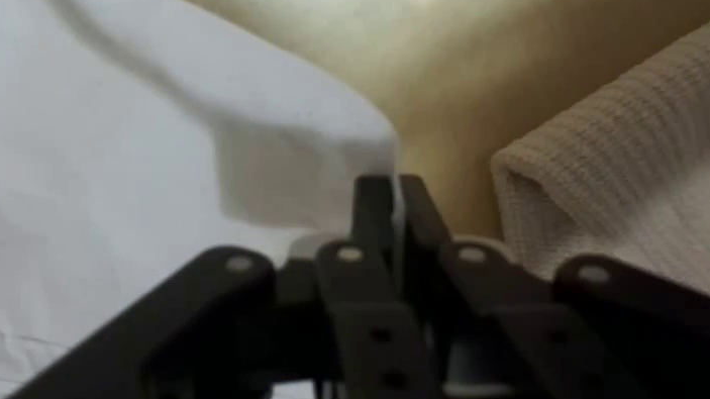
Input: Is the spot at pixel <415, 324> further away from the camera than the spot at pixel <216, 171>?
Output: no
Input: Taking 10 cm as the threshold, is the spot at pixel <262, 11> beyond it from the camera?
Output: yes
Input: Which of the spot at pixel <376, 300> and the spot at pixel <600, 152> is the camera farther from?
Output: Looks like the spot at pixel <600, 152>.
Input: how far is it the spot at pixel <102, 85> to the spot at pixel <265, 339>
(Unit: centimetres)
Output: Roughly 11 cm.
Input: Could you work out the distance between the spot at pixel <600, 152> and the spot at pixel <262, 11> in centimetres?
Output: About 12 cm apart.
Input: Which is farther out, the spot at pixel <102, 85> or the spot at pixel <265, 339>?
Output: The spot at pixel <102, 85> is farther.
